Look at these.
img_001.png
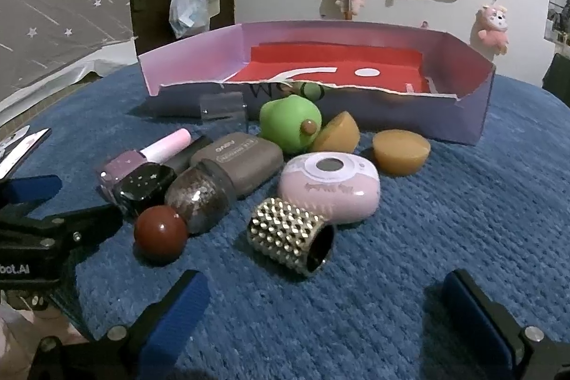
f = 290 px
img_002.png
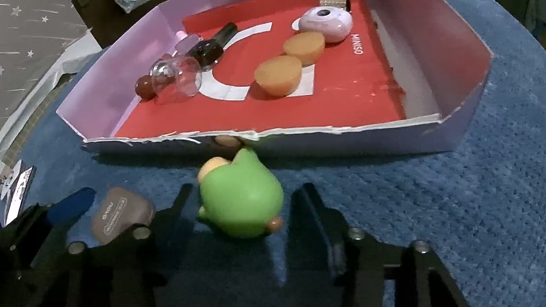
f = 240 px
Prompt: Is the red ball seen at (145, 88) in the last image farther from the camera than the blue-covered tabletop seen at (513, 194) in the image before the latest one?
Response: yep

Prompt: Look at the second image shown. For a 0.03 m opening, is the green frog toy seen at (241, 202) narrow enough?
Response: nope

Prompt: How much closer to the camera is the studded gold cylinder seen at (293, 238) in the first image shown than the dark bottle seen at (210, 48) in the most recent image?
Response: 0.129 m

